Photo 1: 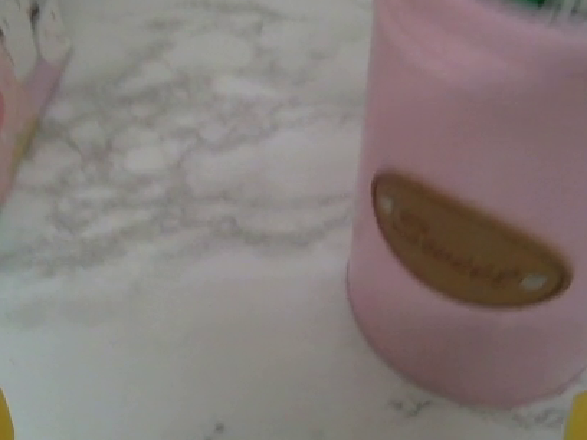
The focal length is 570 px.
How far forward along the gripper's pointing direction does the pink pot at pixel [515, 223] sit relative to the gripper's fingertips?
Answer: Approximately 50 millimetres
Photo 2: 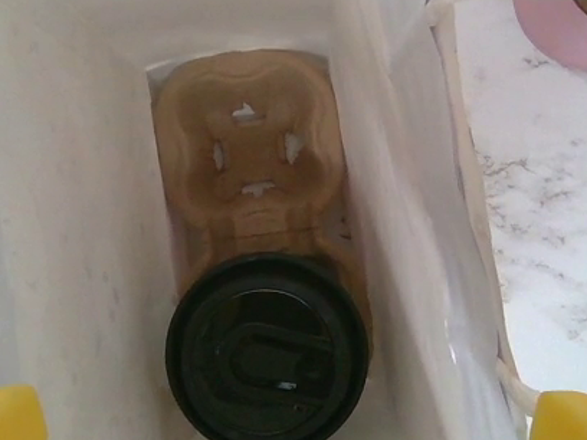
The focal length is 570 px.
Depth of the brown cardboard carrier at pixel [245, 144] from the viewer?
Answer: Approximately 375 millimetres
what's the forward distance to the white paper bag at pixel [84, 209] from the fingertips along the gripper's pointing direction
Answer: Approximately 126 millimetres
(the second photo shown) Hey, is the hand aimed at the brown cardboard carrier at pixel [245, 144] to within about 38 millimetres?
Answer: No
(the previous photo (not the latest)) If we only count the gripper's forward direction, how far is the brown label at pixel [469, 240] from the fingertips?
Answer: Approximately 58 millimetres
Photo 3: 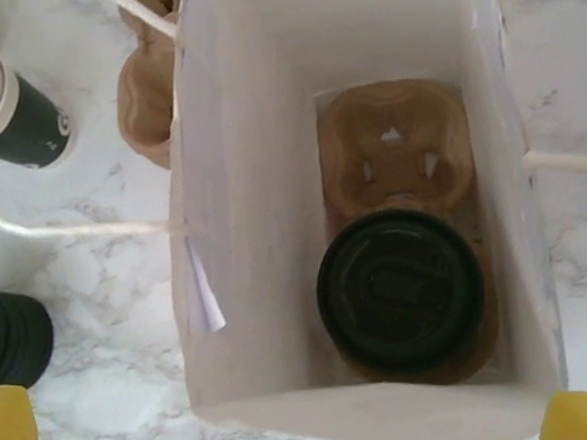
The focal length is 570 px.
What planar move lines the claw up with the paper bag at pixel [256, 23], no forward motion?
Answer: Left by 18 millimetres / up by 30 millimetres
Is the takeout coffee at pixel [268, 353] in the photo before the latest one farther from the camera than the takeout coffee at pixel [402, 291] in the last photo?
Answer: No
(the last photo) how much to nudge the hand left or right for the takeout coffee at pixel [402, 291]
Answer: Right by 58 millimetres
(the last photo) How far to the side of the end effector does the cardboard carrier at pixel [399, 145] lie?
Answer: Right by 86 millimetres
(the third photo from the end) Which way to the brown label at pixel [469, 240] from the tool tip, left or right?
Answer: Right
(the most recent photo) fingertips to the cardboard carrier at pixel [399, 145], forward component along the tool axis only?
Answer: Approximately 356 millimetres
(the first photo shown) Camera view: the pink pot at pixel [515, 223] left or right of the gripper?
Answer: Right
